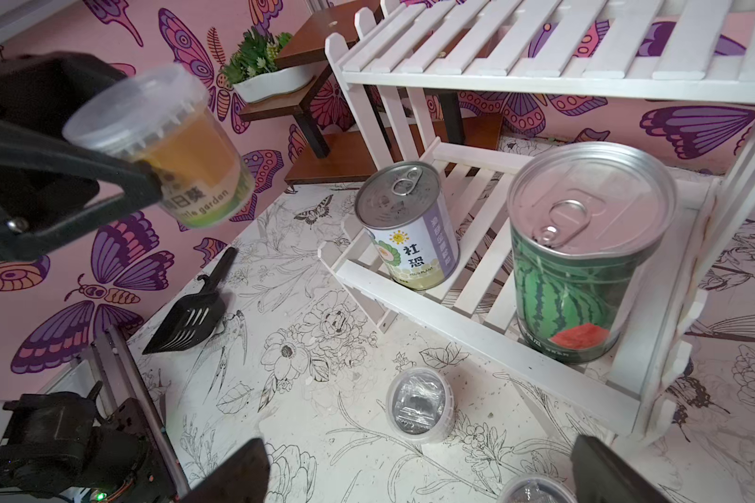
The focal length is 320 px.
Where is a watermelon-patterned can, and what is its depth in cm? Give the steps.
Location: (593, 194)
Edges: (509, 215), (641, 274)
Span in the image = sqrt((641 - 509)^2 + (274 - 215)^2) = 145 px
Actual span ≈ 6.7 cm
Depth = focal length * actual span / span in the image = 320 * 6.7 / 145 = 14.8 cm
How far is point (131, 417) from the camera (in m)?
0.481
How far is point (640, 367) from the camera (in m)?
0.215
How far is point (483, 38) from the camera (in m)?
0.217
